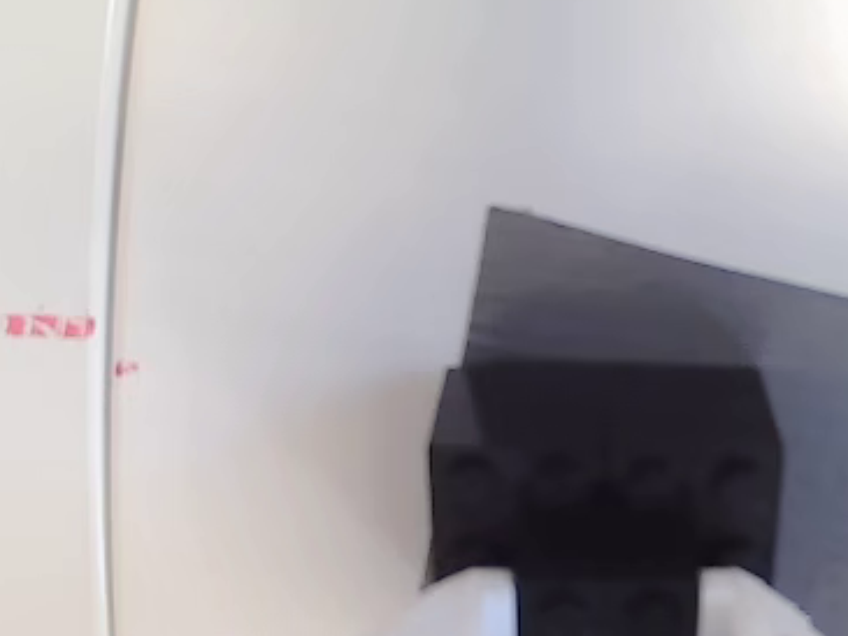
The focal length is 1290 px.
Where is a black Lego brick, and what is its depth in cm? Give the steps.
Position in the image: (598, 479)
Edges: (433, 545), (774, 545)
Apparent span = 774 - 433 = 341 px
Actual span ≈ 3.2 cm
Distance from the camera = focal length * actual span / apparent span = 1290 * 3.2 / 341 = 12.1 cm
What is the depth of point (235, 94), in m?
0.13
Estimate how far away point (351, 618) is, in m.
0.15
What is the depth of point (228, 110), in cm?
12.7
